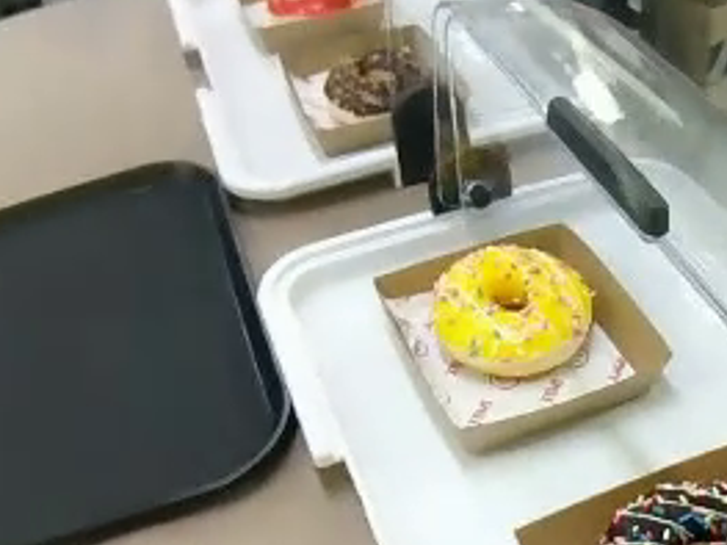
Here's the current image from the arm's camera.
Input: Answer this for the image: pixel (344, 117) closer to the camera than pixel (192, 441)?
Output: no
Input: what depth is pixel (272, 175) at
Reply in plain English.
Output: The range from the camera to pixel (272, 175) is 76.7 centimetres.
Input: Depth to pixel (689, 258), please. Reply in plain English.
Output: Pixel (689, 258) has a depth from the camera of 35.2 centimetres.
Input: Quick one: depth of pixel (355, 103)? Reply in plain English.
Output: From the lens, pixel (355, 103) is about 80.6 centimetres away.
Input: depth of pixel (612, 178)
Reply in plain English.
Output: The z-distance from the camera to pixel (612, 178) is 38.1 centimetres.
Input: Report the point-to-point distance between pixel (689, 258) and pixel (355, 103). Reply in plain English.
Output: The distance of pixel (689, 258) from pixel (355, 103) is about 48.9 centimetres.
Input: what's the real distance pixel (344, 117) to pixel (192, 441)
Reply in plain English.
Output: Pixel (192, 441) lies at a distance from pixel (344, 117) of about 33.7 centimetres.
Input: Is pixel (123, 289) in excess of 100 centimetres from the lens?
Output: no
